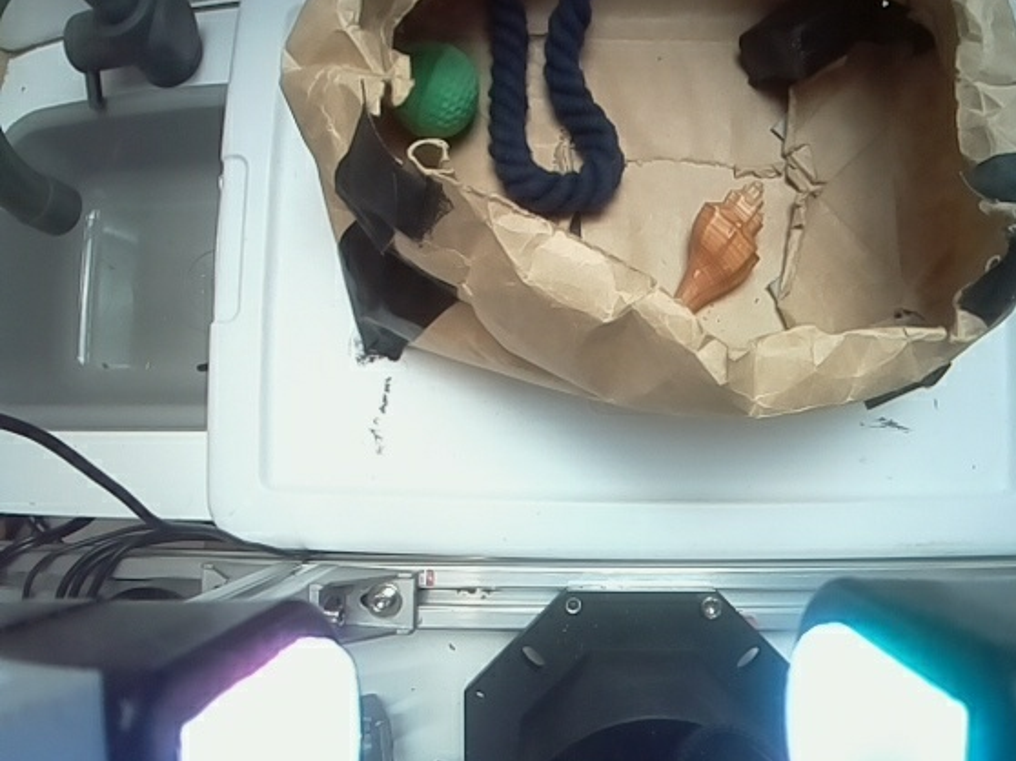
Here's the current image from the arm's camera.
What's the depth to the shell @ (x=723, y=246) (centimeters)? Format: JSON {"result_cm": 26.4}
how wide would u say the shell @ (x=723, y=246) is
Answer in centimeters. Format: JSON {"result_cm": 3.1}
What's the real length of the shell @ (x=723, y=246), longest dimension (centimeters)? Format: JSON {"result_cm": 5.2}
